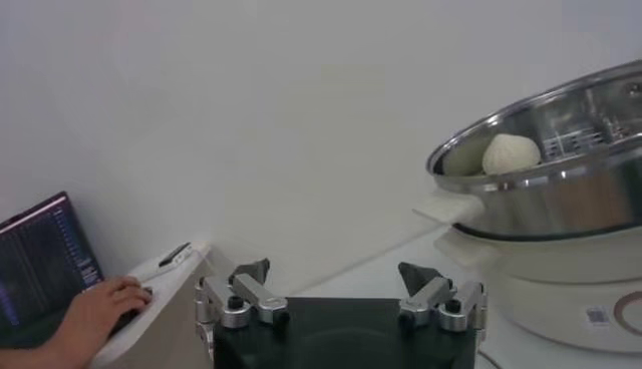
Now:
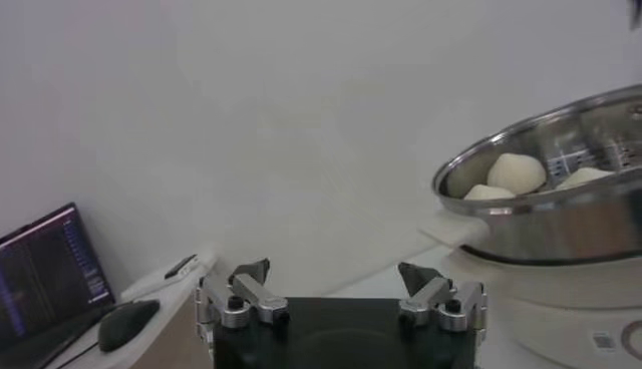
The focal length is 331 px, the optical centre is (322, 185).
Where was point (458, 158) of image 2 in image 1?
[454, 140]
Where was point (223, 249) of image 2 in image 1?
[217, 237]
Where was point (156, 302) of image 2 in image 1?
[150, 289]
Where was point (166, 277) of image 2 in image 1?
[160, 265]
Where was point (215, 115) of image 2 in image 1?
[207, 101]
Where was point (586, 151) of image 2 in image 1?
[581, 132]
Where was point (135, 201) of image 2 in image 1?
[128, 189]
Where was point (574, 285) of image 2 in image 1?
[568, 260]
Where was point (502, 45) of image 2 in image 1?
[497, 27]
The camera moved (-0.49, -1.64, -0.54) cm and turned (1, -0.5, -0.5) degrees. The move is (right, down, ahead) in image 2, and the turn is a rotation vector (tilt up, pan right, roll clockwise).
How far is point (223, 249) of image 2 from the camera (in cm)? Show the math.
Same point in image 1: (217, 237)
Lens distortion: small
Corrected for the turn = (217, 237) rotated by (-1, 0.5, 0.5) degrees = (219, 242)
Parallax in y = 242 - 249 = -7 px, too small to triangulate
Depth by eye ≈ 75.3 cm
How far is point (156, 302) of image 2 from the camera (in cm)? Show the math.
Same point in image 1: (150, 289)
Lens distortion: small
Corrected for the turn = (150, 289) rotated by (-1, 0.5, 0.5) degrees = (152, 293)
Parallax in y = 293 - 302 = -9 px, too small to triangulate
Depth by eye ≈ 57.2 cm
